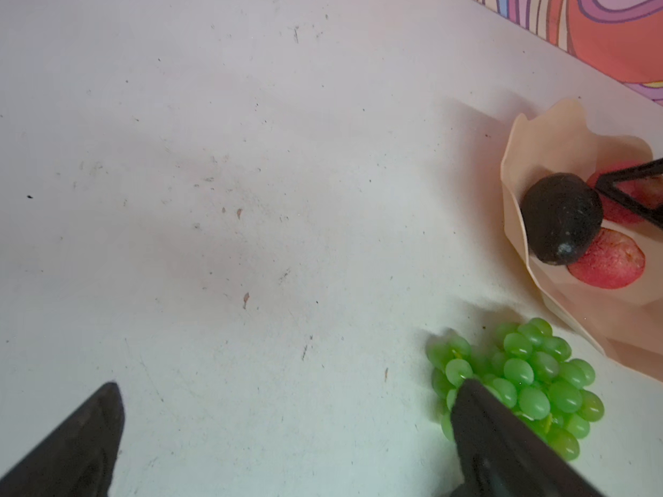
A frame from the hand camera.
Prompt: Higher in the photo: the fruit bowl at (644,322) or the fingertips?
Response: The fruit bowl at (644,322).

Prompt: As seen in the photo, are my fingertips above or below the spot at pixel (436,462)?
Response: Above.

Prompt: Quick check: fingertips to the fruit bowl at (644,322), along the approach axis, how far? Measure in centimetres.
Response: Around 19.1 cm.

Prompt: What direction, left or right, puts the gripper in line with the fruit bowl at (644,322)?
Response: Right.

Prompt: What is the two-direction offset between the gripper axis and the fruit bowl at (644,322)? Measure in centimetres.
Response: 34.6 cm to the right, 16.3 cm down.

